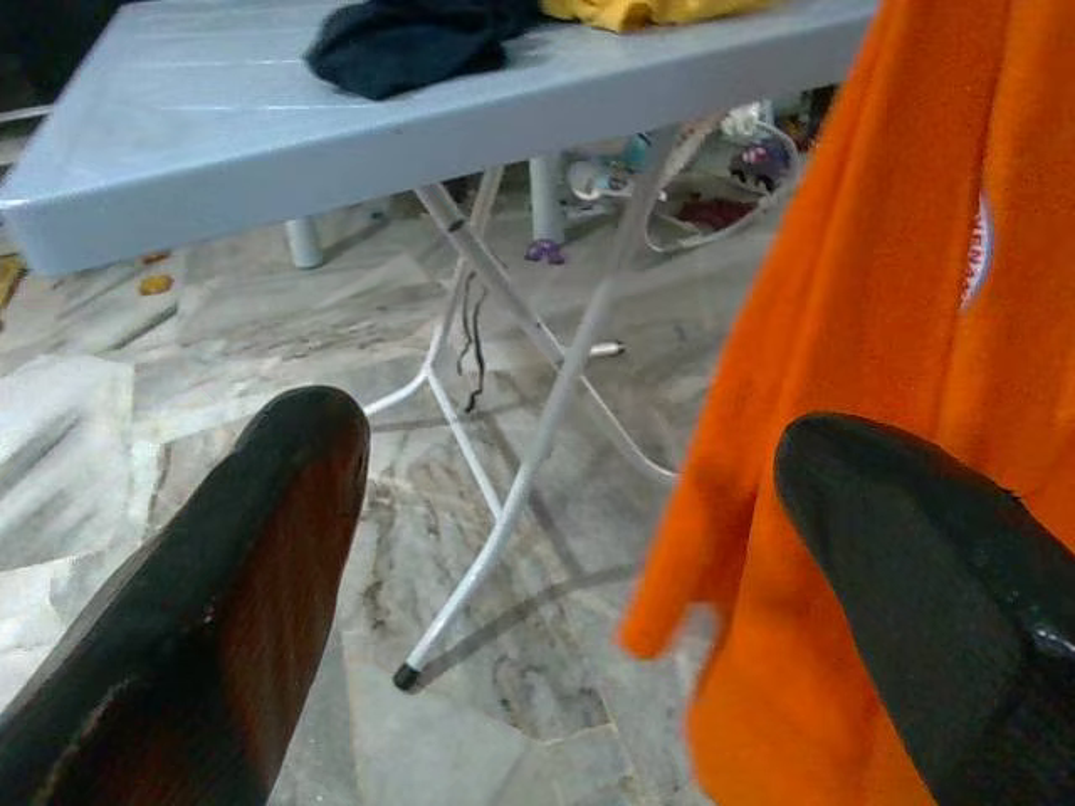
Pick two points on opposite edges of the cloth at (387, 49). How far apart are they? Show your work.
Physical size ~ 11.9 cm
Opposite edges: (309, 49), (503, 49)
Size in the image = 503 - 309 = 194 px
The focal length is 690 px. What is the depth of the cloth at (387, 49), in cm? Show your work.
Depth = focal length * physical size / size in the image = 690 * 11.9 / 194 = 42.3 cm
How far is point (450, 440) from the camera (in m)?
1.23
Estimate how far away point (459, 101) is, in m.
0.38
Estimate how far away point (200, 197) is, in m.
0.35
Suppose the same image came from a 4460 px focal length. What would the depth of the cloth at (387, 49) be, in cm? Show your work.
Depth = focal length * physical size / size in the image = 4460 * 11.9 / 194 = 273.6 cm
